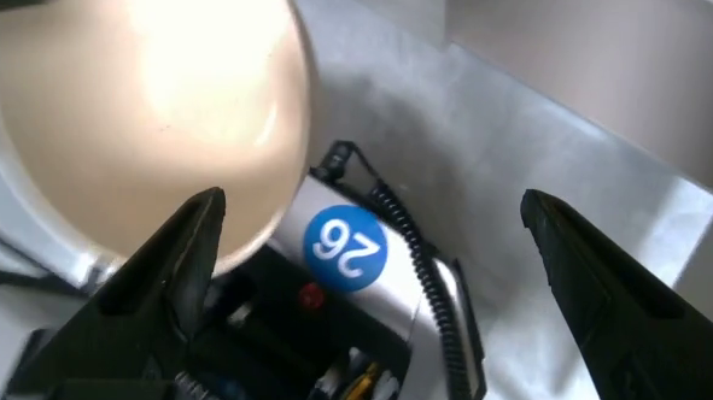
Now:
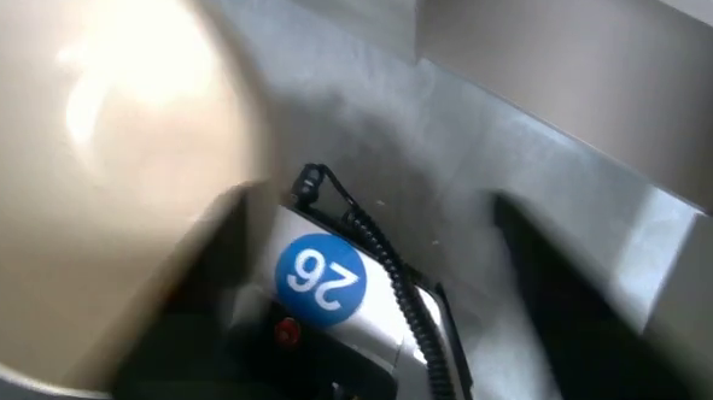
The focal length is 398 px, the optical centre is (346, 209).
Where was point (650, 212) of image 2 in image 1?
[676, 203]
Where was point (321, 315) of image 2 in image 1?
[343, 281]
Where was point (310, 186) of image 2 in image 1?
[339, 161]
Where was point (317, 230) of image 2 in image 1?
[344, 202]
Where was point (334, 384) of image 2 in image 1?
[353, 350]
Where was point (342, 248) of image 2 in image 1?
[366, 220]
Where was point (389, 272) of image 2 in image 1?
[408, 245]
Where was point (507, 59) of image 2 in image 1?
[535, 46]
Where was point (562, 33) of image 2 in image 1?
[592, 21]
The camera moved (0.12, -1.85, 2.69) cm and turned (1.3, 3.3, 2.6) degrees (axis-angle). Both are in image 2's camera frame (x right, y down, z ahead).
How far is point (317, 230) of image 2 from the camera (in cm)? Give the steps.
Same point in image 1: (344, 202)
Lens distortion: small
Corrected for the turn = (344, 202) rotated by (-1.3, -3.3, -2.6) degrees = (321, 212)
Shift in y = 212 − 230 = -18 px
Pixels from centre = 212 − 209 = 3 px
Depth = (focal length × move down − pixels from centre × move ahead) ÷ shift = (398 × (-1.85) − 3 × 2.69) ÷ (-18) = (-736.3 − 8.07) ÷ (-18) = -744.37 ÷ (-18) = 41.4 cm
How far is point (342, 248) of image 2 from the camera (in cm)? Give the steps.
Same point in image 1: (366, 220)
Lens distortion: small
Corrected for the turn = (366, 220) rotated by (-1.3, -3.3, -2.6) degrees = (344, 229)
Shift in y = 229 − 248 = -19 px
Pixels from centre = 229 − 209 = 20 px
Depth = (focal length × move down − pixels from centre × move ahead) ÷ shift = (398 × (-1.85) − 20 × 2.69) ÷ (-19) = (-736.3 − 53.8) ÷ (-19) = -790.1 ÷ (-19) = 41.6 cm
